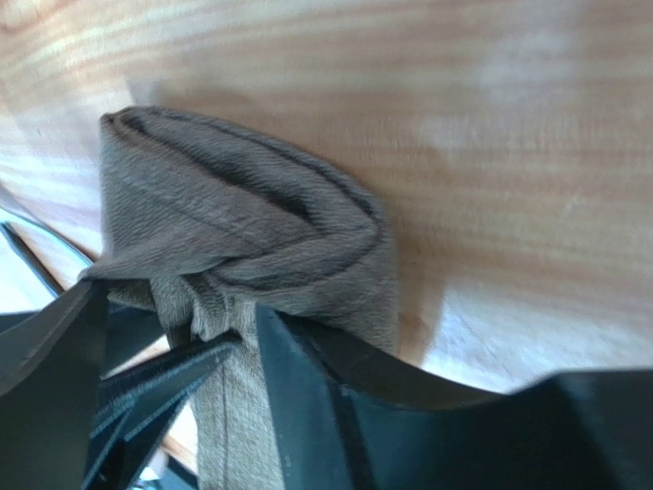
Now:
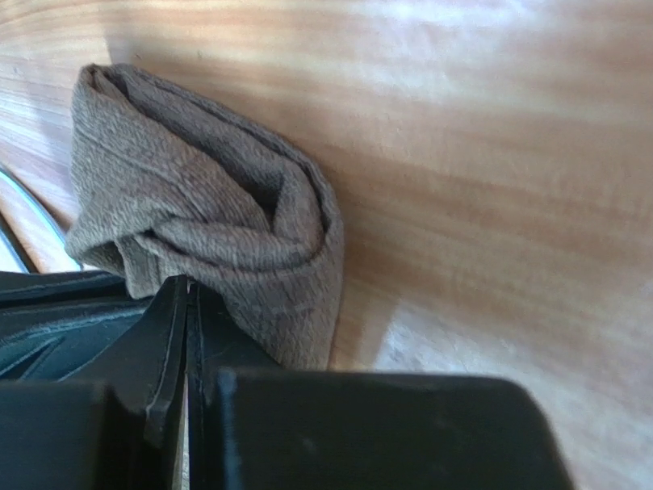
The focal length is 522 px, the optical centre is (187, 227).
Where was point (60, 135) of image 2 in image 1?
[87, 183]
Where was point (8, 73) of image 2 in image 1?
[34, 137]
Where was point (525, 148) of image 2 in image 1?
[453, 116]
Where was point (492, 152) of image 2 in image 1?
[431, 125]
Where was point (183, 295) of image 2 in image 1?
moved
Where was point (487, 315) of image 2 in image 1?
[466, 265]
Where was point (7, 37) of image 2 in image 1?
[29, 106]
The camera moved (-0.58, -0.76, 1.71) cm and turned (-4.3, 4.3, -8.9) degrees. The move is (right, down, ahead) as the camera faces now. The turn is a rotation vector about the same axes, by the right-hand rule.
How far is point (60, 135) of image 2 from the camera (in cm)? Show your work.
Same point in image 1: (87, 183)
Lens distortion: small
With the camera's turn undone = (87, 183) rotated by (4.3, -4.3, 8.9) degrees = (56, 124)
Disparity in y = 124 - 135 = -11 px
Pixels from centre = 124 - 227 = -103 px
Depth = (focal length * move down - pixels from centre * move ahead) / disparity = (522 * (-0.76) - (-103) * 1.71) / (-11) = (-396.72 - (-176.13)) / (-11) = -220.59 / (-11) = 20.1 cm
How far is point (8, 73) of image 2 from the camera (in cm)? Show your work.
Same point in image 1: (34, 137)
Lens distortion: small
With the camera's turn undone = (34, 137) rotated by (4.3, -4.3, 8.9) degrees = (7, 67)
Disparity in y = 67 - 73 = -6 px, too small to triangulate
Estimated depth ~ 20.4 cm
